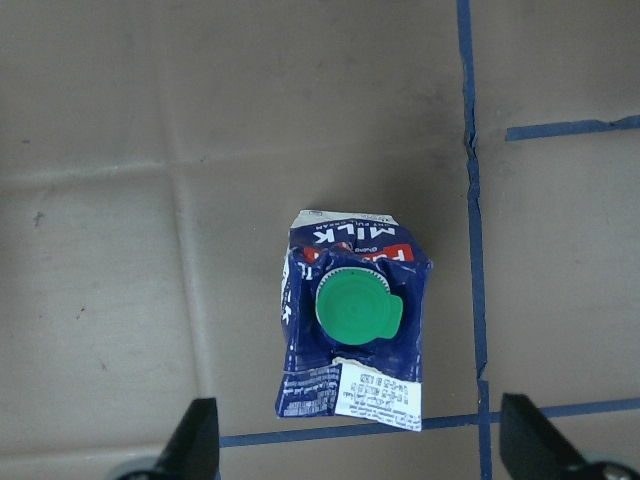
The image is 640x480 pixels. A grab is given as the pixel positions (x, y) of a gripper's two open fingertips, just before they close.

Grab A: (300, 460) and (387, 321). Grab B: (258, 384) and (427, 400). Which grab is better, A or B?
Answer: B

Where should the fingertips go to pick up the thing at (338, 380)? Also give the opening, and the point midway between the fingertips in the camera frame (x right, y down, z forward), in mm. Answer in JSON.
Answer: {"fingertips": [[262, 308], [432, 314]], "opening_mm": 82, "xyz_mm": [12, 34, 225]}

